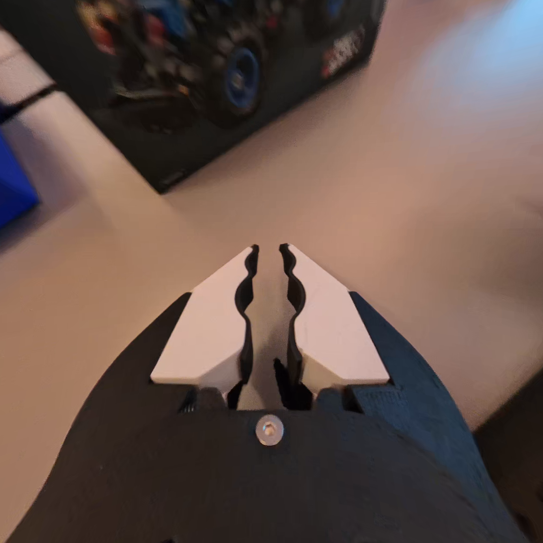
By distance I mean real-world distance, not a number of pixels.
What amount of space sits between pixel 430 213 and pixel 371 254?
0.201 feet

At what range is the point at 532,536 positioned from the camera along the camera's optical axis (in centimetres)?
11.6

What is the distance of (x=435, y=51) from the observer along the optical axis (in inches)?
9.24

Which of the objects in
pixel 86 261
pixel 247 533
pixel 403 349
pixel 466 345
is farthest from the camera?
pixel 86 261

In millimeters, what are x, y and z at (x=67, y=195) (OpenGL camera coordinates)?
(-203, 76, -227)

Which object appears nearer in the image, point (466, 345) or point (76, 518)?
point (76, 518)

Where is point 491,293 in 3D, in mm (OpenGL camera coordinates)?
(162, -16, -168)

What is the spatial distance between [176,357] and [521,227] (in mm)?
257

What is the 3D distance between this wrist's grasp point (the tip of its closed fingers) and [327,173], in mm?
106

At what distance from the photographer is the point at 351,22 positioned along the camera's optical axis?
19.2cm

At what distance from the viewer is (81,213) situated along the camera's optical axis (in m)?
0.22

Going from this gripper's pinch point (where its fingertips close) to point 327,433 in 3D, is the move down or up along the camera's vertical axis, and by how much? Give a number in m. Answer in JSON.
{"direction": "down", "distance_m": 0.050}

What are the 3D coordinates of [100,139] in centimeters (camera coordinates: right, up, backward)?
(-18.3, 14.1, -24.4)

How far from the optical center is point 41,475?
0.16m

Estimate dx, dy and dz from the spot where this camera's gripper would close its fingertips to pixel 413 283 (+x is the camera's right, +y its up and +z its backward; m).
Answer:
(0.109, -0.025, -0.023)

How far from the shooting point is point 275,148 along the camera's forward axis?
0.22 meters

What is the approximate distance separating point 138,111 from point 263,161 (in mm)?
104

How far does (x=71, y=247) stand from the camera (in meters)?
0.21

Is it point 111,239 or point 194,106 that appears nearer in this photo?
point 194,106

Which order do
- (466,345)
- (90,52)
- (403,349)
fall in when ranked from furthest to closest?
(466,345)
(90,52)
(403,349)

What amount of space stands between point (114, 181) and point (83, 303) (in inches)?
4.78

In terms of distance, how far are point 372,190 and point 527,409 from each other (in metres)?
0.18

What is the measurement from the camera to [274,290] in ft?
0.60

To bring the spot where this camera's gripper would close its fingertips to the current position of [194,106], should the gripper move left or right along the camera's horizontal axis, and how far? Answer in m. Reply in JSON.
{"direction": "left", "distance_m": 0.058}

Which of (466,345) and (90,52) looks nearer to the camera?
(90,52)

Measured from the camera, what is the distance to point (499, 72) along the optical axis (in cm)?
22.0

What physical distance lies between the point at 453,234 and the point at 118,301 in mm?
280
